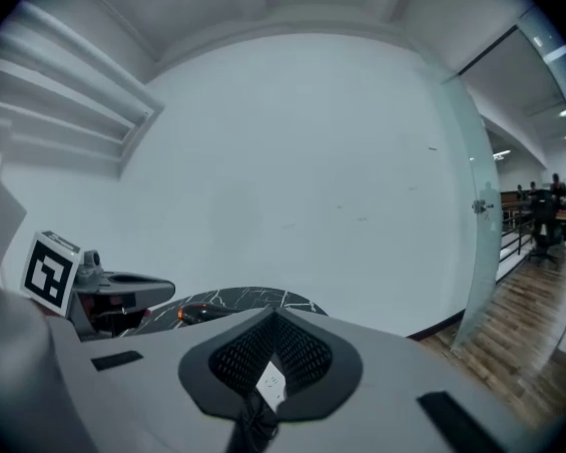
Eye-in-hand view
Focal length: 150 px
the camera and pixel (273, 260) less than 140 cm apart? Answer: Yep
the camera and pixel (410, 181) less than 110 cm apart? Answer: Yep
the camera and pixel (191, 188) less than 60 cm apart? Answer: Nope
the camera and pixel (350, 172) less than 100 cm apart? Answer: Yep
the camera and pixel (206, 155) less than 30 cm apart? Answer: Nope
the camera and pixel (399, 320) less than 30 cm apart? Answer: Nope
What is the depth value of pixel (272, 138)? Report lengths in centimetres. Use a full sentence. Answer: In camera coordinates, pixel (272, 138) has a depth of 72.0 cm.
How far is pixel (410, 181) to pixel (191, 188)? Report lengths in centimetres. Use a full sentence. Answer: Measured point to point, pixel (410, 181) and pixel (191, 188) are 121.9 cm apart.
